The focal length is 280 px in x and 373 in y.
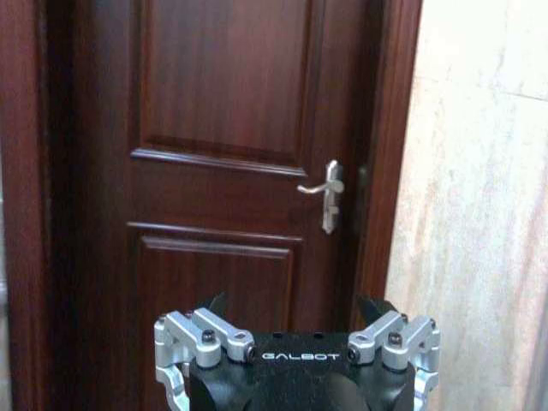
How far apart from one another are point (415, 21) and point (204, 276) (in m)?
0.74

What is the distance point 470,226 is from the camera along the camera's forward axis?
30.24 inches

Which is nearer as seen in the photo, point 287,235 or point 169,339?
point 169,339

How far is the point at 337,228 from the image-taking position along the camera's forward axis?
82.5cm

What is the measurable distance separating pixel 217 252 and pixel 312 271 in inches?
11.08

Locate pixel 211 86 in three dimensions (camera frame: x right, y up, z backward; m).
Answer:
(-0.181, 0.247, -0.752)

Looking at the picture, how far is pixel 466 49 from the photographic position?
2.321 feet

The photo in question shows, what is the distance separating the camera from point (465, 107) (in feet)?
2.38

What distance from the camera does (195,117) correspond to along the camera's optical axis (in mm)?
757

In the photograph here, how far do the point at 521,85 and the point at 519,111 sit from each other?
0.167ft

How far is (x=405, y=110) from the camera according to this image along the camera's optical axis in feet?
2.24

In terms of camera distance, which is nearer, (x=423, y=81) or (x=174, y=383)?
(x=174, y=383)

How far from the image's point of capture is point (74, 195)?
739mm

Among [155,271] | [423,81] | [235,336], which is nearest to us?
[235,336]

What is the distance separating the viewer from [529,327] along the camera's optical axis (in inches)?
32.74

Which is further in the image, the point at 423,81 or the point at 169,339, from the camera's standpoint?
the point at 423,81

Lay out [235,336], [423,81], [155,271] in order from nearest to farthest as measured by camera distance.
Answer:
[235,336], [423,81], [155,271]

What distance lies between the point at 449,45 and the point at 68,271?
1.08 meters

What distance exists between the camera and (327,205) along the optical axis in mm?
808

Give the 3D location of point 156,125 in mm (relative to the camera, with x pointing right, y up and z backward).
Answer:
(-328, 168, -749)

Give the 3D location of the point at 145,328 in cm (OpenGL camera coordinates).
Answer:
(-38.8, -26.3, -81.6)

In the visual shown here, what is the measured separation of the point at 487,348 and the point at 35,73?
4.215 ft

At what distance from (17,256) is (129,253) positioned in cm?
23.3
